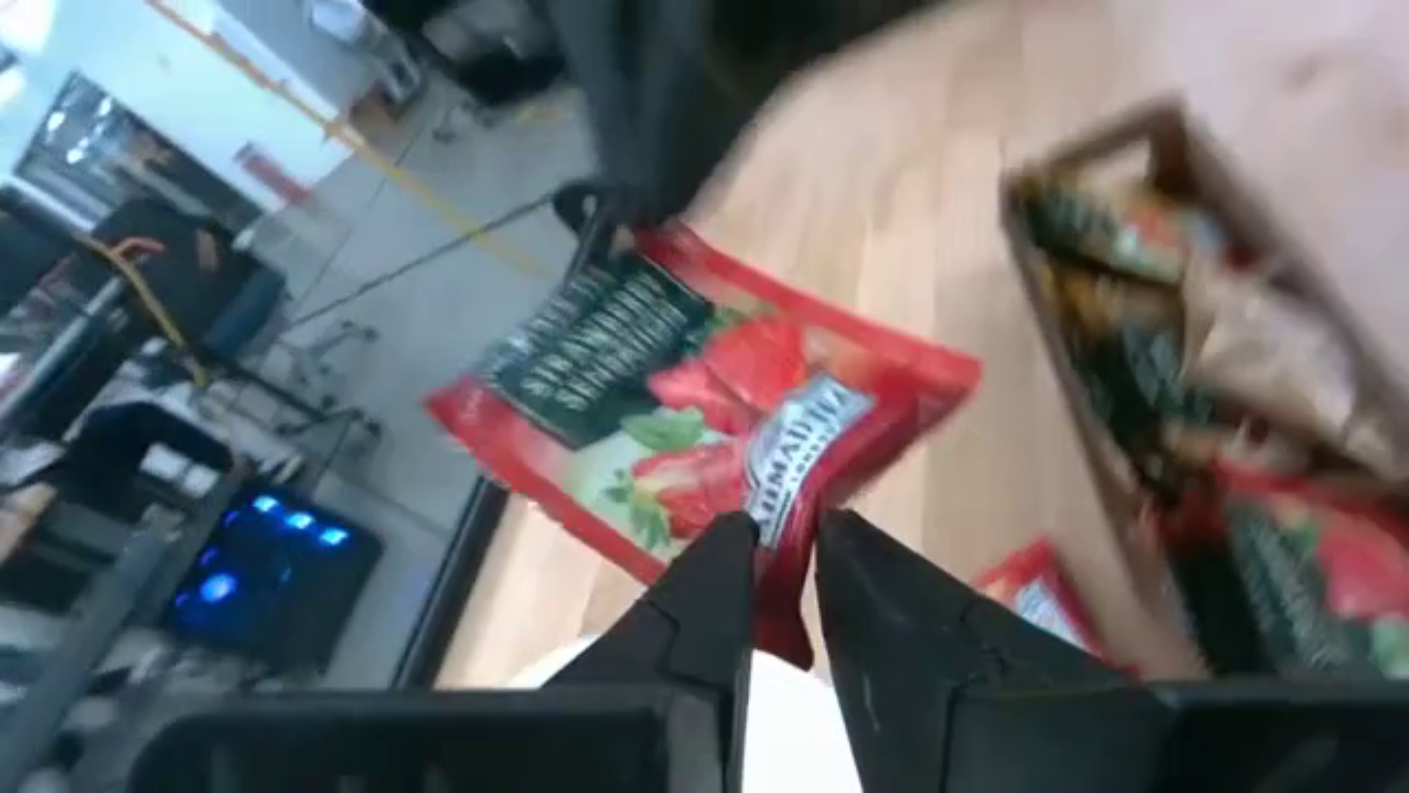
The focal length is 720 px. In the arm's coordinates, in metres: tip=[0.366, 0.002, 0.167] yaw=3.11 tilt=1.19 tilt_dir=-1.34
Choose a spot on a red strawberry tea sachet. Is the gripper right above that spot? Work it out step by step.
Red strawberry tea sachet: at (705, 386)
Where the gripper would land: (776, 528)
Gap right in the picture ≈ -0.007 m
Gap up in the picture ≈ 0.027 m
Picture right, in the arm's axes = (cos(yaw), sin(yaw)) = (cos(3.11), sin(3.11)) = (-1.000, 0.032)
Picture up, in the arm's axes = (-sin(yaw), cos(yaw)) = (-0.032, -1.000)
Move = gap right × picture right + gap up × picture up = -0.007 × (-1.000, 0.032) + 0.027 × (-0.032, -1.000) = (0.006, -0.027) m
New position = tip + move = (0.366, 0.002) + (0.006, -0.027) = (0.372, -0.025) m
Distance to move = √(0.006² + (-0.027)²) = 0.028 m
Lined up (within 0.02 m)? 0.028 ≥ 0.02, so no
